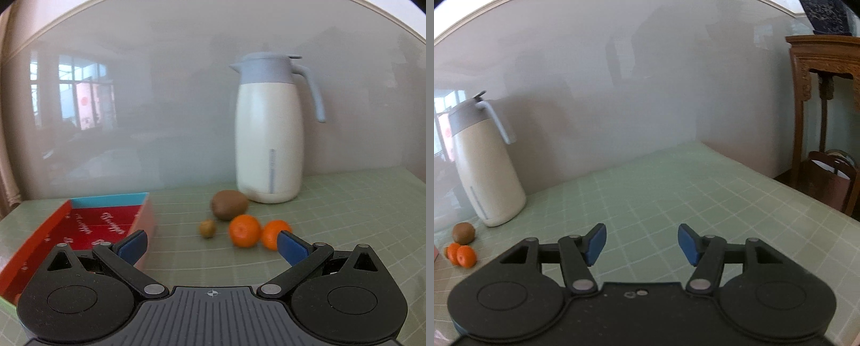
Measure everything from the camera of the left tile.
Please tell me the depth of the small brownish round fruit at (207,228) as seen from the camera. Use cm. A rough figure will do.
Approximately 26 cm.
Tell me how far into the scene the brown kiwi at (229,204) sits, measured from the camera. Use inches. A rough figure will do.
Around 12 in.
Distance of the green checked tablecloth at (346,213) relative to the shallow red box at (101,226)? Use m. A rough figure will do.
Close to 0.43 m.
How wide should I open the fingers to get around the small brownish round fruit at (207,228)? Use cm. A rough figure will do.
Maybe 2 cm.
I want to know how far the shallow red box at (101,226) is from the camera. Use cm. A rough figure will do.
About 31 cm from the camera.
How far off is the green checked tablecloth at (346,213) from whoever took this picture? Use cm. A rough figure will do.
That's 28 cm.
